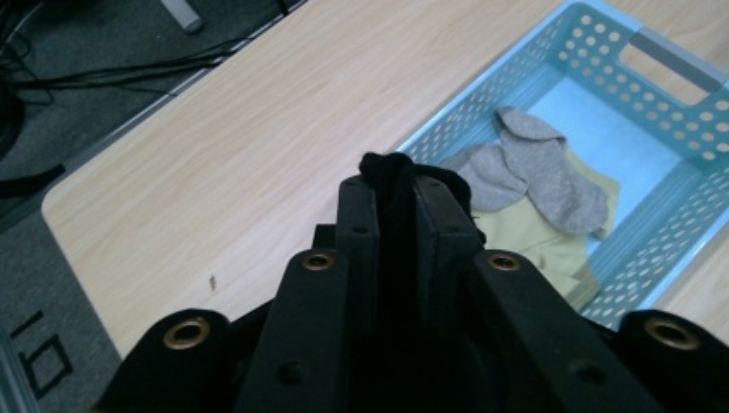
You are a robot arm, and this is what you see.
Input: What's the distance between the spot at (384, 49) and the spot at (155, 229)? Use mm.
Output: I get 331 mm.
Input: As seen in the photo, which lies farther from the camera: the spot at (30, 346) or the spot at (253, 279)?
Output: Probably the spot at (30, 346).
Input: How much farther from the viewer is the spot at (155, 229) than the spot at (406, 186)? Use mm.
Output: By about 288 mm.
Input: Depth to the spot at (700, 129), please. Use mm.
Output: The camera is 339 mm from the spot at (700, 129).
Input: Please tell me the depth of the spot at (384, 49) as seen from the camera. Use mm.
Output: Somewhere near 446 mm.
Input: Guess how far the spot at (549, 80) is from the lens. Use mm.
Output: Roughly 409 mm from the viewpoint.
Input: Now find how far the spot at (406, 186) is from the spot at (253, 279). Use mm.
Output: 301 mm
